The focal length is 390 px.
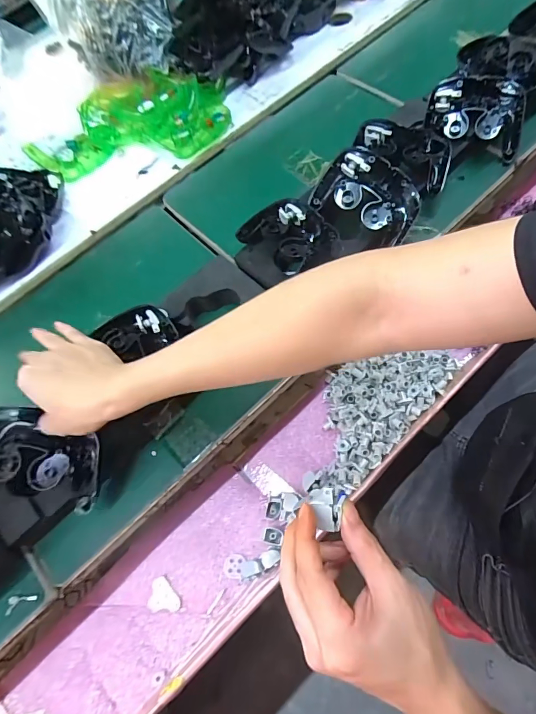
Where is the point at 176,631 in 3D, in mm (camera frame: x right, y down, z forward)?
(-103, 343, 490)

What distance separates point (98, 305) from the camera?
626 millimetres

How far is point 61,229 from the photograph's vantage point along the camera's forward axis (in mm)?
723

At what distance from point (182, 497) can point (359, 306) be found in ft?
1.34

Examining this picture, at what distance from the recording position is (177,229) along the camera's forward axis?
2.104 feet

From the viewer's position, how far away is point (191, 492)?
0.56 m

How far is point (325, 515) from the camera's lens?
10.92 inches

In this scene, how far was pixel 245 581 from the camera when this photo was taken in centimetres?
48.0

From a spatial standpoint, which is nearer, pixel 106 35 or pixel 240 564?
pixel 240 564

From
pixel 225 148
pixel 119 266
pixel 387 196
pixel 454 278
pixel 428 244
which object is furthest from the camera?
pixel 225 148

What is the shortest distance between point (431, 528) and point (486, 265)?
0.39 metres

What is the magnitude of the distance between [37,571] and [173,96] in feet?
2.47

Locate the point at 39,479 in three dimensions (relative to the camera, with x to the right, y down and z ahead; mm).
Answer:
(-226, 131, 449)

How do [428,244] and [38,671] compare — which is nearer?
[428,244]

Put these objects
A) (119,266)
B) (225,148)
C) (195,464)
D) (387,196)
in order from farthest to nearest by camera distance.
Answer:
(225,148) → (119,266) → (387,196) → (195,464)

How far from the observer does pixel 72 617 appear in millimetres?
527

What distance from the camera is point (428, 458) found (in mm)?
538

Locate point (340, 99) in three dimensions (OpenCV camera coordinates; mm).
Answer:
(146, -463, 719)

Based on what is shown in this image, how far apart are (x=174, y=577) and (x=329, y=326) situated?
410mm

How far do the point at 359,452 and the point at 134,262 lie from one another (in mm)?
437

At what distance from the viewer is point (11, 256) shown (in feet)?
2.19

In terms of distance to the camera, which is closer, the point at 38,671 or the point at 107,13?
the point at 38,671

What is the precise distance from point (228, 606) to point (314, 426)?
0.815ft
